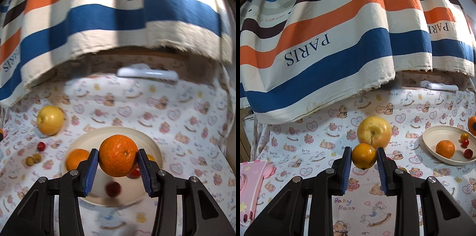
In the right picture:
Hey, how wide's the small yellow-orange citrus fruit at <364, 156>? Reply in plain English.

Looks like 2.6 centimeters.

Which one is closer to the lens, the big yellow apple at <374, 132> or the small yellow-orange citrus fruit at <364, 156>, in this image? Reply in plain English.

The small yellow-orange citrus fruit is in front.

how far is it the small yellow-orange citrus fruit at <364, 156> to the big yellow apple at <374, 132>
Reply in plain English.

I get 15.9 centimeters.

